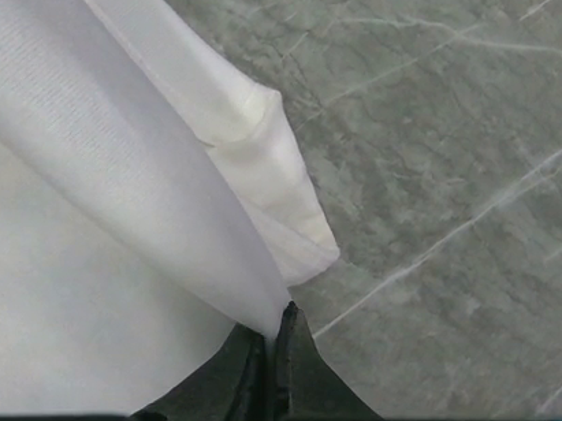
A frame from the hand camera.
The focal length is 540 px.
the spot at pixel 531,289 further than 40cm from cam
No.
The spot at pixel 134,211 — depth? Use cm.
About 13.1cm.
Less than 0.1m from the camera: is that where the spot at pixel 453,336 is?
No.
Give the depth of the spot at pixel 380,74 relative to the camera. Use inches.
About 8.4in.
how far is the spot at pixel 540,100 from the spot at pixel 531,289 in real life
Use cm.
About 8.8cm.
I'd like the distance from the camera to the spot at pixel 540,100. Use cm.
About 24.4cm.
